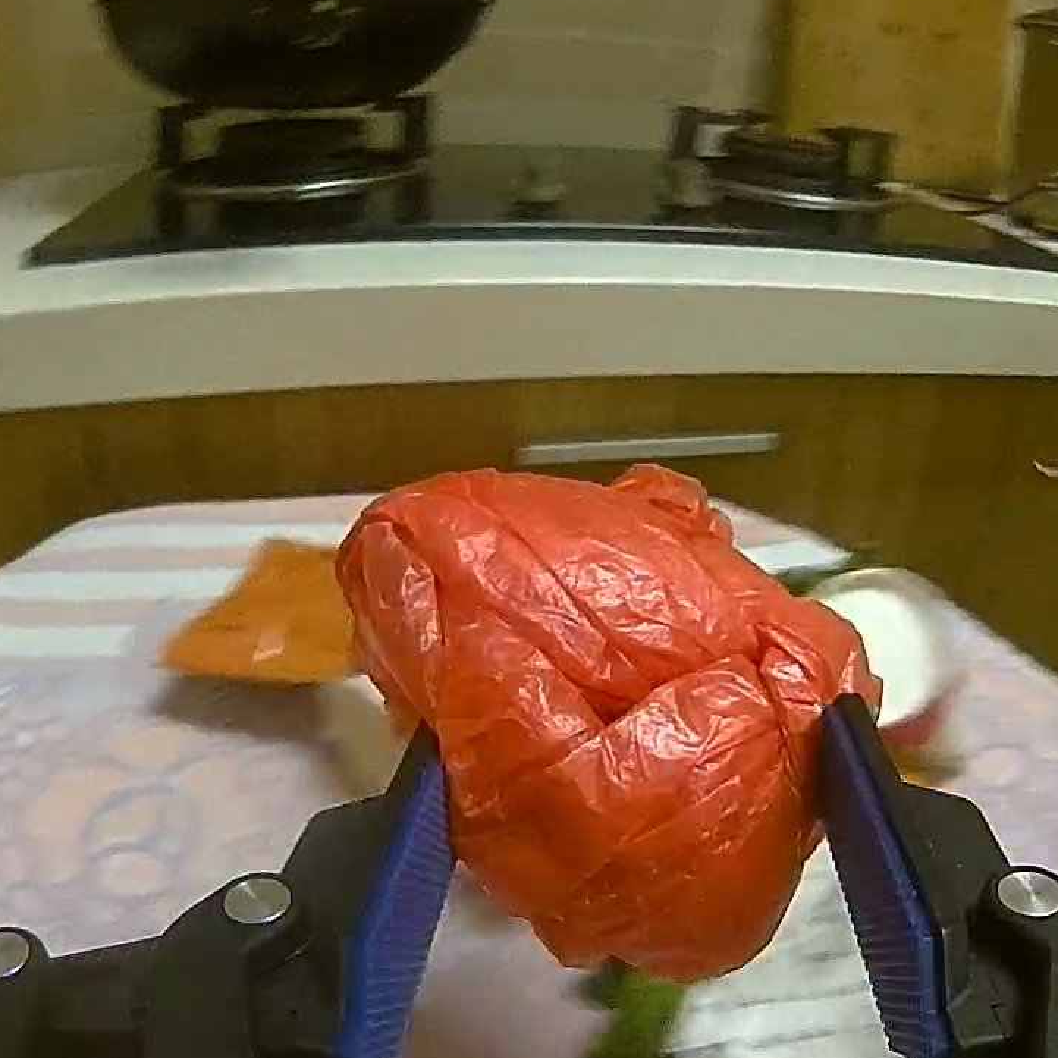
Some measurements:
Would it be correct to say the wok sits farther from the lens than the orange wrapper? yes
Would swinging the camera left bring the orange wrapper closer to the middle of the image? yes
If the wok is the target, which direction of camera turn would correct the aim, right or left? left
